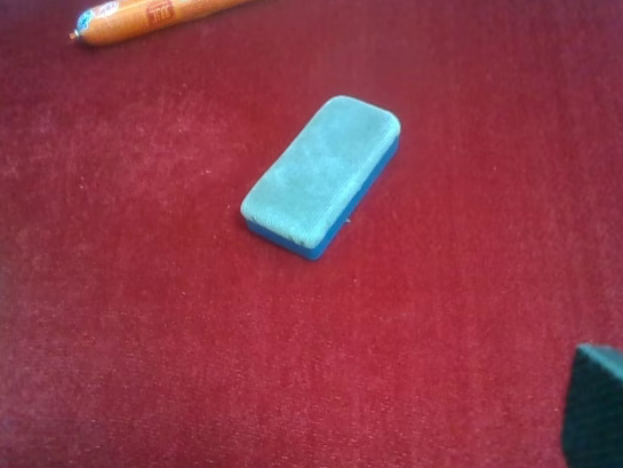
Input: How much farther than the point at (172, 168) is the sausage seen at (178, 6) from the camera? Measure in meters. Round it.
Output: 0.08 m
Input: I need the actual distance from the block seen at (321, 174) to the sausage seen at (178, 6), not the on-screen one. Measure in meters. Round it.
Output: 0.22 m
Input: The block seen at (321, 174) is how far from the camera? Measure in meters. Round it.
Output: 0.43 m
Input: What's nearer the camera in this picture, the point at (16, 385) or the point at (286, 66)?
Output: the point at (16, 385)
Input: I need to know: is the point at (244, 407) nearer the camera than the point at (375, 173) is?
Output: yes
Input: I'd like the distance from the camera to the point at (164, 396). Measure in meters. Round it.
Output: 0.39 m
Input: How far is the point at (172, 168) located from the point at (16, 385)? Measure in meters. Round it.
Output: 0.17 m
Input: Give me the depth of the point at (536, 361). Measure in meters. Round it.
Output: 0.38 m
